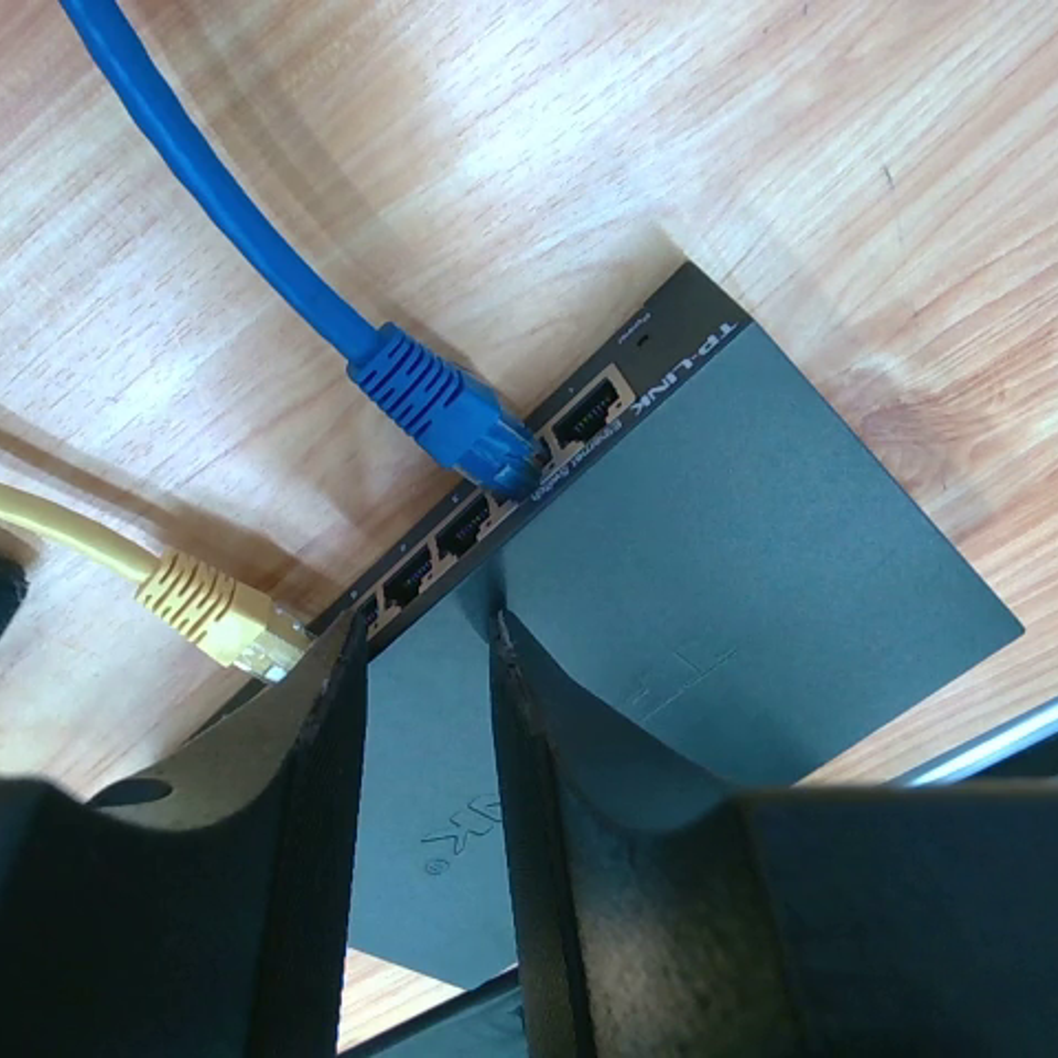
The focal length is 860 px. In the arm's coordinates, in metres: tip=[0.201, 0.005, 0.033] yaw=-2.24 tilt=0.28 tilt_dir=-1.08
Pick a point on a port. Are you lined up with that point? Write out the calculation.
Port: at (404, 585)
Where the gripper would land: (429, 641)
Error right in the image ≈ -0.003 m
Error up in the image ≈ 0.004 m
Image right, in the arm's axes = (cos(yaw), sin(yaw)) = (cos(-2.24), sin(-2.24)) = (-0.620, -0.784)
Image up, in the arm's axes = (-sin(yaw), cos(yaw)) = (0.784, -0.620)
Move = error right · image right + error up · image up = -0.003 · (-0.620, -0.784) + 0.004 · (0.784, -0.620) = (0.005, 0.000) m
Goal = tip + move = (0.201, 0.005) + (0.005, 0.000) = (0.206, 0.005) m
Distance to move = √(0.005² + 0.000²) = 0.005 m
Lined up (within 0.02 m)? 0.005 < 0.02, so yes
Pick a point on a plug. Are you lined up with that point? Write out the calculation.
Plug: at (433, 397)
Where the gripper would land: (429, 641)
Error right in the image ≈ 0.002 m
Error up in the image ≈ 0.042 m
Image right, in the arm's axes = (cos(yaw), sin(yaw)) = (cos(-2.24), sin(-2.24)) = (-0.620, -0.784)
Image up, in the arm's axes = (-sin(yaw), cos(yaw)) = (0.784, -0.620)
Move = error right · image right + error up · image up = 0.002 · (-0.620, -0.784) + 0.042 · (0.784, -0.620) = (0.032, -0.028) m
Goal = tip + move = (0.201, 0.005) + (0.032, -0.028) = (0.233, -0.023) m
Distance to move = √(0.032² + (-0.028)²) = 0.043 m
Lined up (within 0.02 m)? 0.043 ≥ 0.02, so no
